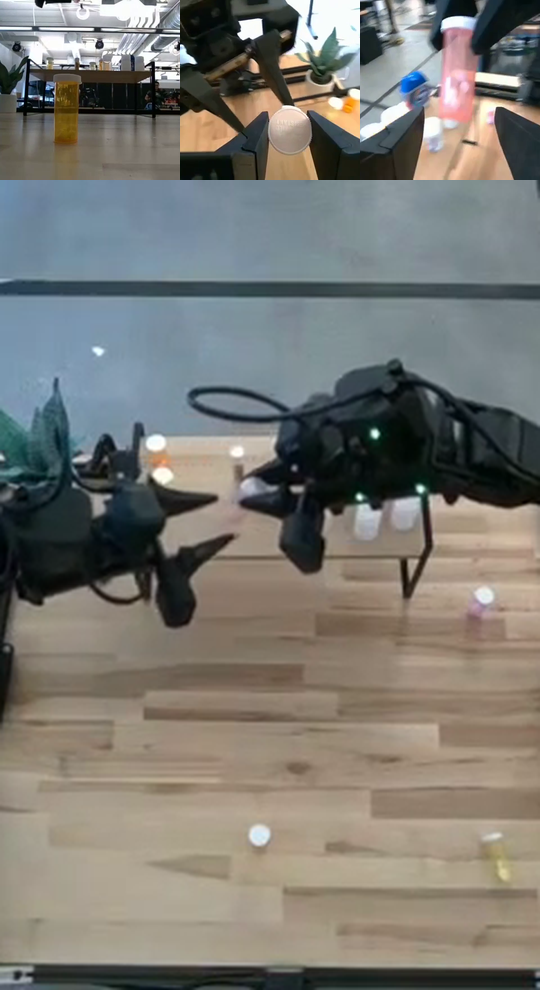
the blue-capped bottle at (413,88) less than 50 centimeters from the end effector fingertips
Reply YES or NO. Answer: YES.
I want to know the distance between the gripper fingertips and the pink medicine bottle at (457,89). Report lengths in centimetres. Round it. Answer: I'd put it at 3 centimeters.
